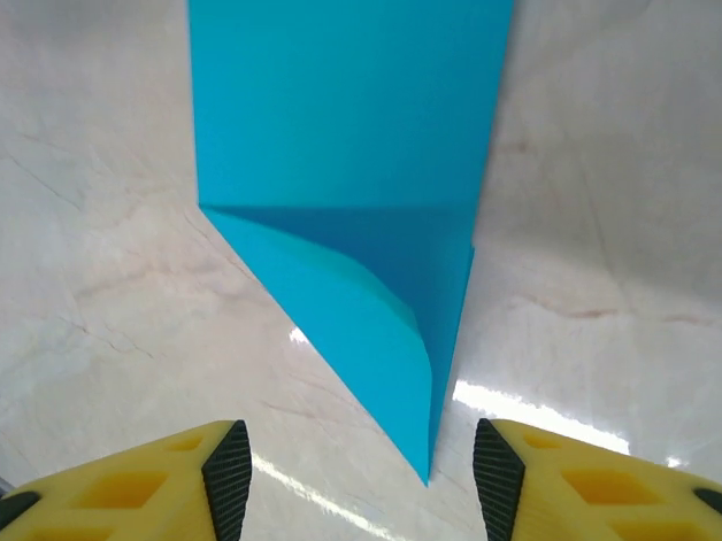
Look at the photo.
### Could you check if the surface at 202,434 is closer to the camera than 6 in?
Yes

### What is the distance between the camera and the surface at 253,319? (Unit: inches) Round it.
8 in

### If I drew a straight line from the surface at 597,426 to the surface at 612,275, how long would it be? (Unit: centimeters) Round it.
5 cm

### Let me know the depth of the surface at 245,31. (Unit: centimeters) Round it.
16 cm

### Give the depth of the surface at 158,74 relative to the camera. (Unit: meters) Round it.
0.19 m

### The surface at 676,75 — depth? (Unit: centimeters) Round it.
12 cm

